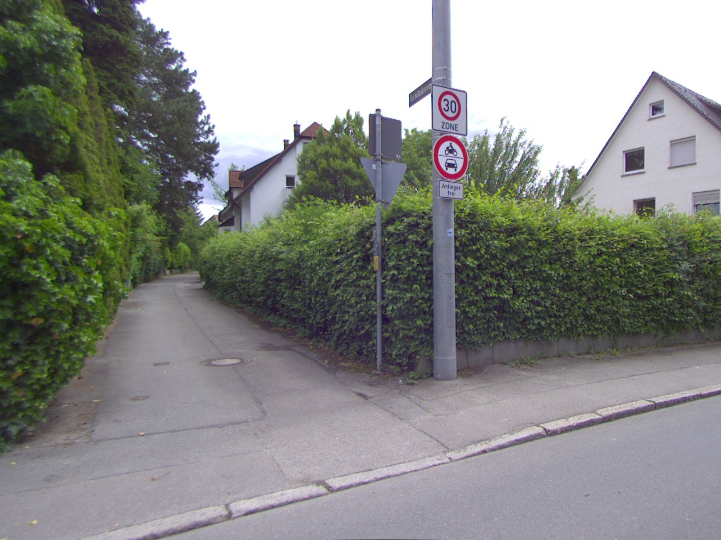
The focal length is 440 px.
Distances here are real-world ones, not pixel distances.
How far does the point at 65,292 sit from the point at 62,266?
0.78 feet

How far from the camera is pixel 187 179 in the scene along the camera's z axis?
4187 centimetres

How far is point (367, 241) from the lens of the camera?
22.7 feet

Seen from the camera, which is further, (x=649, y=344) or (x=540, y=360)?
(x=649, y=344)

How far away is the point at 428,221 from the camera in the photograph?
635cm

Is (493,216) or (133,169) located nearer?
(493,216)

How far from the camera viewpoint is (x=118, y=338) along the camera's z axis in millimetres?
9199

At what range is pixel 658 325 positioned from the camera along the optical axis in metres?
8.88

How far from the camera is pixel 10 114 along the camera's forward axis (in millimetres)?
4350

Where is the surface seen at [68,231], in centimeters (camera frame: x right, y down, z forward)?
(-267, -34, 426)

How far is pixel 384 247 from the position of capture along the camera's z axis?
663 centimetres

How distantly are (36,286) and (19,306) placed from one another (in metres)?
0.20

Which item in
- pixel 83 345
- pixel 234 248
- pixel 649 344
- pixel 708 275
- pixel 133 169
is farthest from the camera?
pixel 133 169

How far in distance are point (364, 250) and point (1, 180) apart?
4.38 metres

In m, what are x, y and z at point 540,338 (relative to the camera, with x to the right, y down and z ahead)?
(2.98, 1.08, 7.16)

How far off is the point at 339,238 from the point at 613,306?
17.2 feet

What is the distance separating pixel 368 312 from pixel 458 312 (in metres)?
1.42

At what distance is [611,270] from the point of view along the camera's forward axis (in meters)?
7.86

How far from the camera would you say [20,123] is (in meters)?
4.43

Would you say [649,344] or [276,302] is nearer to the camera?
[649,344]

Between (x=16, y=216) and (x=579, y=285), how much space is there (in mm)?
7540

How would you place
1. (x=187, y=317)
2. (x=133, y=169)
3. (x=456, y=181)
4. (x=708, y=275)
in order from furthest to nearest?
(x=133, y=169), (x=187, y=317), (x=708, y=275), (x=456, y=181)

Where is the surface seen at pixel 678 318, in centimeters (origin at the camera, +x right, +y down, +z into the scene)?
(681, 99, 905)
